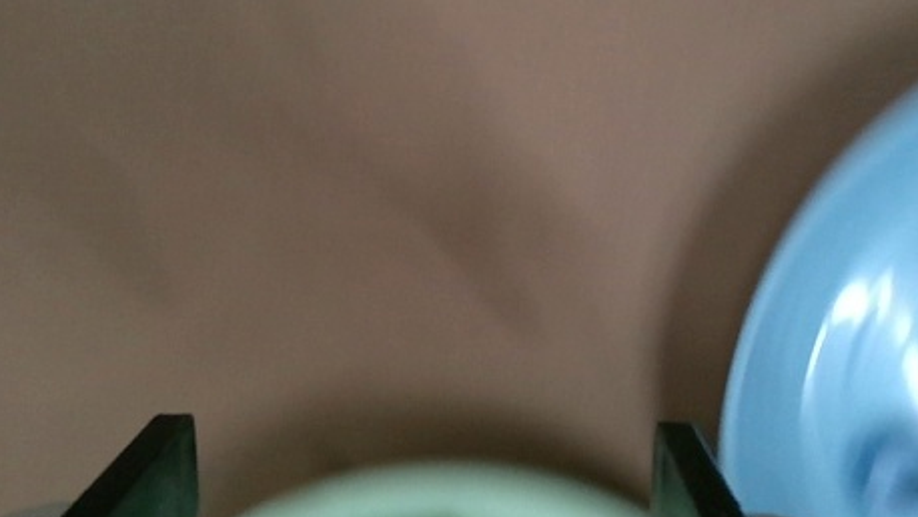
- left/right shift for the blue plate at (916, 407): 13 cm to the right
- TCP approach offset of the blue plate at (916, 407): 4 cm
